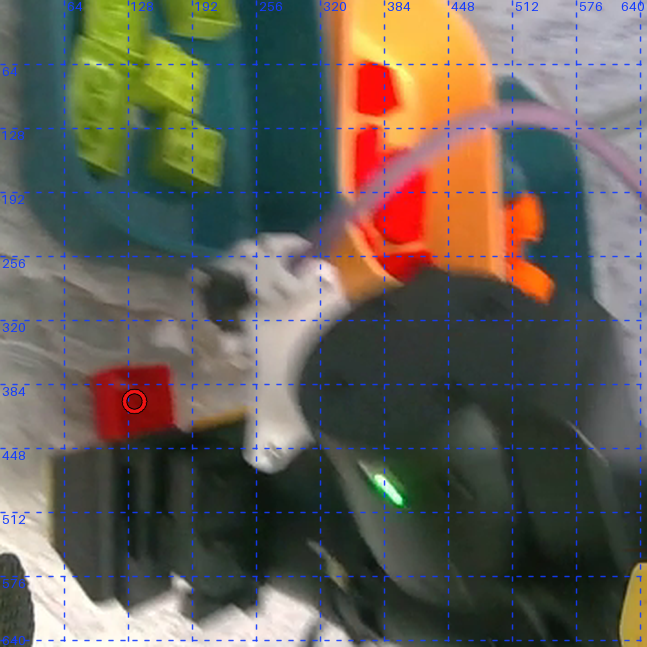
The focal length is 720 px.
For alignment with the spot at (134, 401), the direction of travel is left.
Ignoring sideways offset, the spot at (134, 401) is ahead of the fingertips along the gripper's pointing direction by 210 mm.
